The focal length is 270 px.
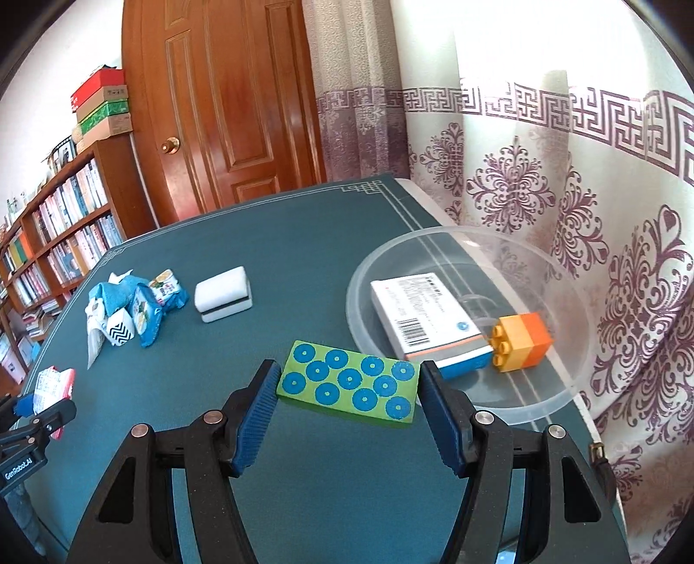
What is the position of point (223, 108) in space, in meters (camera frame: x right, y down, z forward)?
(-0.470, -0.698, 0.744)

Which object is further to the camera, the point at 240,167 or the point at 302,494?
the point at 240,167

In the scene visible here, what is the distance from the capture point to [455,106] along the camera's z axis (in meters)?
0.365

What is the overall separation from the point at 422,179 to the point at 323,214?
21.7 centimetres

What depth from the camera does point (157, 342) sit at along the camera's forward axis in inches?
9.63

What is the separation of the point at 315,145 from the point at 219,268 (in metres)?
0.785

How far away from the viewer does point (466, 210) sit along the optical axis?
0.322 metres

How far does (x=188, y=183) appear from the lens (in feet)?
2.913

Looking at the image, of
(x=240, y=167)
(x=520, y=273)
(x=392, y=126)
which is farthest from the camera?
(x=240, y=167)

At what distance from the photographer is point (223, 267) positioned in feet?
1.124

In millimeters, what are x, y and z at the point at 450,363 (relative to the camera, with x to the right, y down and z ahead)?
(67, 45, 162)

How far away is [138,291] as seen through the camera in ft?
0.860

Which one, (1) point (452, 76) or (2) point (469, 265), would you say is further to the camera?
(1) point (452, 76)

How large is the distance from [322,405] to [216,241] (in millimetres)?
395

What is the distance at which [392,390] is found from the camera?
10.4 centimetres

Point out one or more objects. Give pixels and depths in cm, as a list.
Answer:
- green dotted block (350,384): 10.7 cm

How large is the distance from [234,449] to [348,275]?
0.800 ft

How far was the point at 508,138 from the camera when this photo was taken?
229 mm
